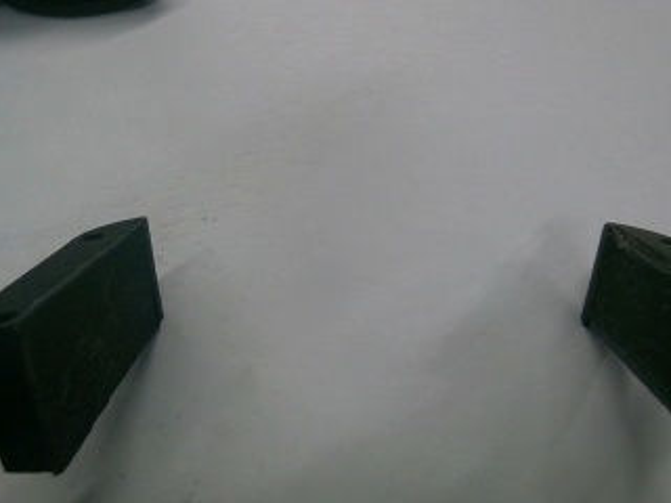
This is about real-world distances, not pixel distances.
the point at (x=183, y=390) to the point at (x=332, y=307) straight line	0.035 m
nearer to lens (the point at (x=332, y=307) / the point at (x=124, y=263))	the point at (x=124, y=263)
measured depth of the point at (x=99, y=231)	0.079 m
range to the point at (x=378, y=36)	0.136 m
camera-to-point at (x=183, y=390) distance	0.092 m
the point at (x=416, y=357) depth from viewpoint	0.095 m
